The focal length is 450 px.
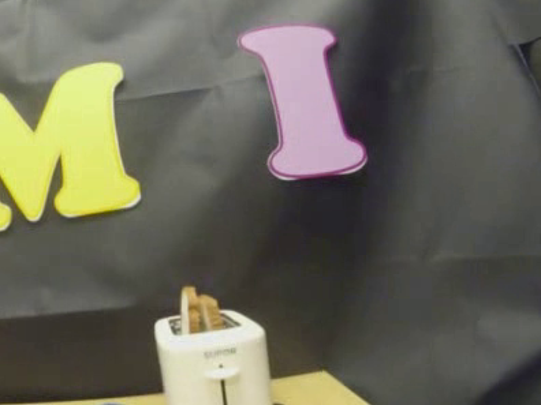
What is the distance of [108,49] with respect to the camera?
760 mm

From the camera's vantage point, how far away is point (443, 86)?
27.22 inches

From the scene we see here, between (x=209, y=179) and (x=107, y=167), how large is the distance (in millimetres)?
179

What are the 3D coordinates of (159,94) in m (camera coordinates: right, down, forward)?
(-0.183, -0.221, 0.731)

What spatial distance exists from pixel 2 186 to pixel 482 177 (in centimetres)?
82.7

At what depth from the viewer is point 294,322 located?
2.276ft

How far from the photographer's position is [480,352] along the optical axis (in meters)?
0.612

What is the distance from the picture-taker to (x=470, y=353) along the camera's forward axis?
61.9 cm

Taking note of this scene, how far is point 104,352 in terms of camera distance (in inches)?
25.25

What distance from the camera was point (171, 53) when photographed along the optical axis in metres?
0.753

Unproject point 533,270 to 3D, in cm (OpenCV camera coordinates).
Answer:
(42.9, 9.1, 60.7)

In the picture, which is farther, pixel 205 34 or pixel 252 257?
pixel 205 34

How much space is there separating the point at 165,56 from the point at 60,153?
0.277 m

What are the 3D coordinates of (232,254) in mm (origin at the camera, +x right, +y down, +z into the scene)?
(-59, 93, 681)

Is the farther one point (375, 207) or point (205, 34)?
point (205, 34)

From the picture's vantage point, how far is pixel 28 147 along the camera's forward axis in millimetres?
705

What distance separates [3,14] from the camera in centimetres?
78.1

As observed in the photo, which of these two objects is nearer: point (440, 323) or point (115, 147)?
point (440, 323)

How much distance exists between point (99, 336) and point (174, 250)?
0.681 ft

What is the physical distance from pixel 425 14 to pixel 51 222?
31.84 inches

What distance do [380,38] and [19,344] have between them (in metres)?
0.883
